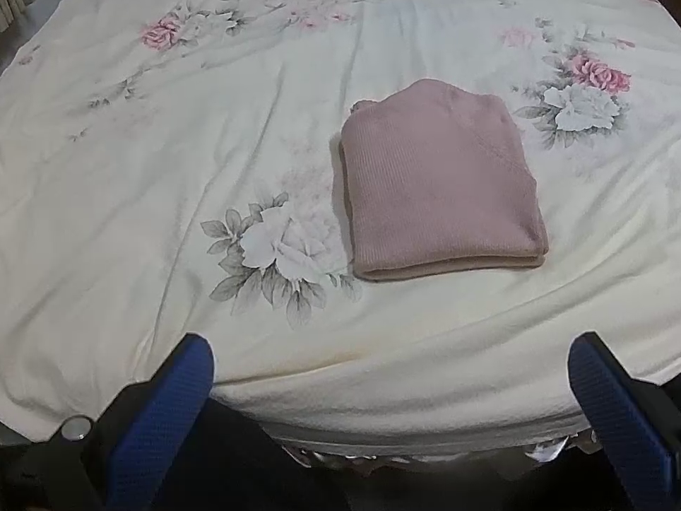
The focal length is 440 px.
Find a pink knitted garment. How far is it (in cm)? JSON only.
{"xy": [441, 191], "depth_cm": 48.7}
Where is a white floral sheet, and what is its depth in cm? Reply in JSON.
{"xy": [143, 184], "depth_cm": 50.0}
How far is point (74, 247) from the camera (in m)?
0.434
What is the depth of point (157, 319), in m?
0.403
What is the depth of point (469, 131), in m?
0.537
